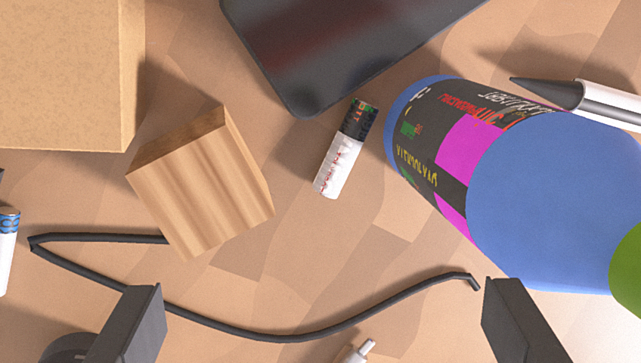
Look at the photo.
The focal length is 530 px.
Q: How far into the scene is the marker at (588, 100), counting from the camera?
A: 27.0 cm
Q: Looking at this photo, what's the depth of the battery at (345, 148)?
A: 25.9 cm
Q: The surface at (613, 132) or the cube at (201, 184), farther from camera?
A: the cube at (201, 184)
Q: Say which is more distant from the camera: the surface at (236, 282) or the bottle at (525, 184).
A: the surface at (236, 282)
